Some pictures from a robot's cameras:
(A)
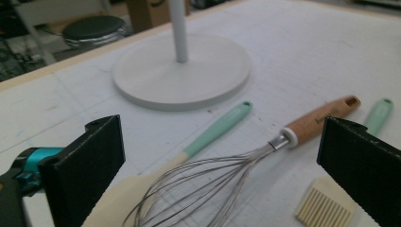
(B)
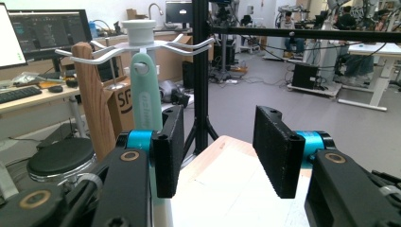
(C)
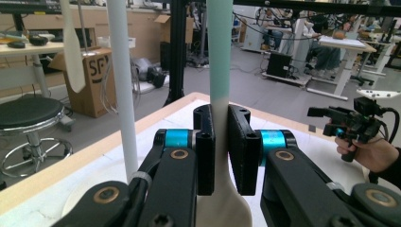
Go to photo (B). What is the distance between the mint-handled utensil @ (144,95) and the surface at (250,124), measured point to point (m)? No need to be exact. ~2.15 meters
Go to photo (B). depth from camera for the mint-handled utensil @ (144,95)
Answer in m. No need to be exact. ~0.15 meters
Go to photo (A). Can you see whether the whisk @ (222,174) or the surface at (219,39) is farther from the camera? the surface at (219,39)
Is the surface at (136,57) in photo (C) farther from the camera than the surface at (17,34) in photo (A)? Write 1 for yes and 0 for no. 1
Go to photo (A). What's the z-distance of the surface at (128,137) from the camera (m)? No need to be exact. ~0.22 meters
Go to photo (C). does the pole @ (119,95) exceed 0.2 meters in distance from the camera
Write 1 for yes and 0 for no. 1
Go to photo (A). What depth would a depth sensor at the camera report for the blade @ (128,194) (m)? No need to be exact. ~0.18 meters
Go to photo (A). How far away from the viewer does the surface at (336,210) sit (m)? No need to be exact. ~0.15 meters
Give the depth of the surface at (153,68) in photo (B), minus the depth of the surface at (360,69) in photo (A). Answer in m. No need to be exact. -0.16 meters
